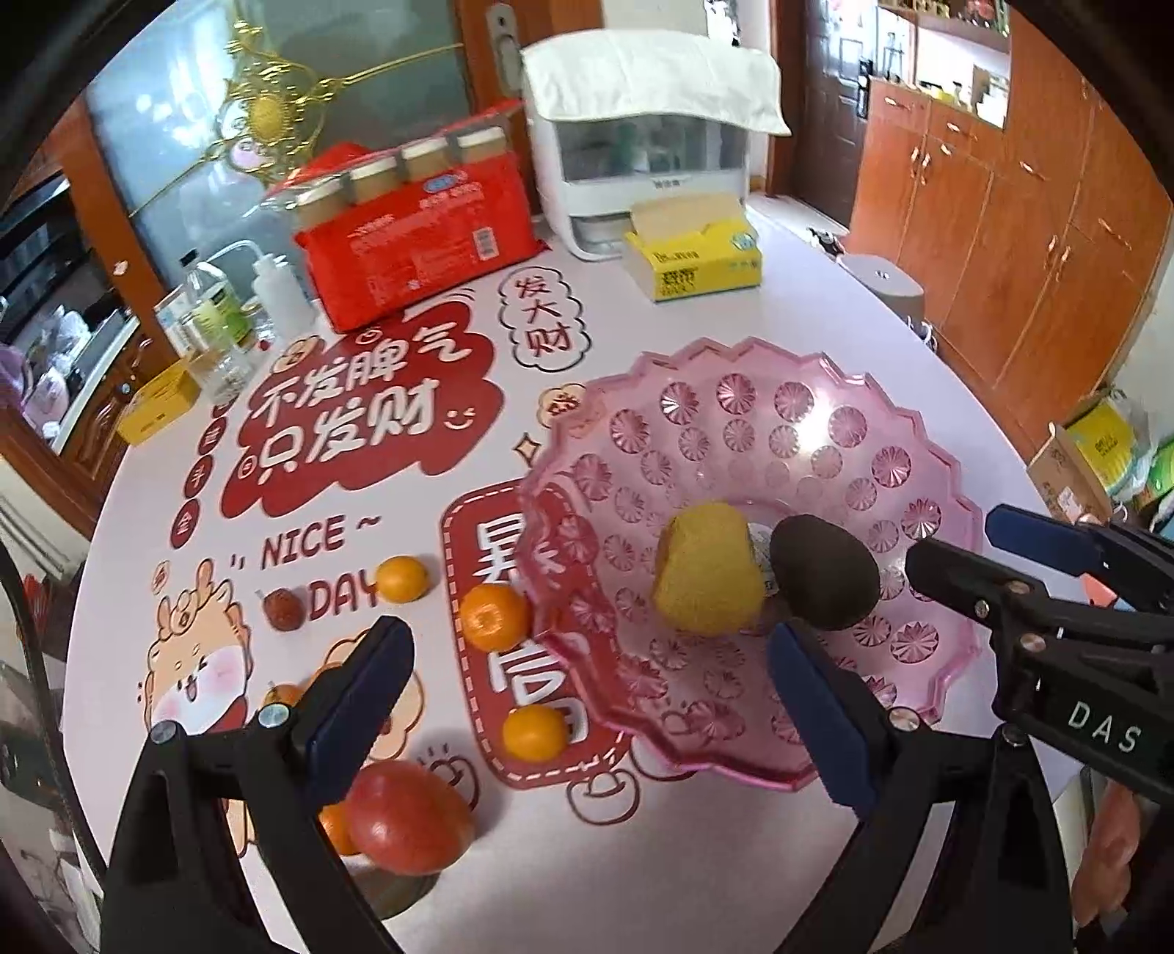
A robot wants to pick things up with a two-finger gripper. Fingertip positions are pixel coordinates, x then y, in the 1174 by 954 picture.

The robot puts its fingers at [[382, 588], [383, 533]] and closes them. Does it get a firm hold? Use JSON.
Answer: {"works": false, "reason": "finger_hits_object"}

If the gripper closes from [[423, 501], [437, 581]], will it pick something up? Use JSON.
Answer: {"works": false, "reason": "slips"}

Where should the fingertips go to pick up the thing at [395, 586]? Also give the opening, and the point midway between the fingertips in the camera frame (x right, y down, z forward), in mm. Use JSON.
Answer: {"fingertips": [[401, 632], [414, 542]], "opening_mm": 66, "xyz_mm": [-119, 59, 284]}

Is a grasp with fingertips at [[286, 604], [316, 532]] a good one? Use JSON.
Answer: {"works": false, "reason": "finger_hits_object"}

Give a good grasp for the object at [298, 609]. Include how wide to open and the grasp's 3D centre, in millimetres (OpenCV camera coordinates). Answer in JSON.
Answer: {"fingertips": [[276, 654], [302, 578]], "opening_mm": 64, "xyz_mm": [-221, 88, 278]}

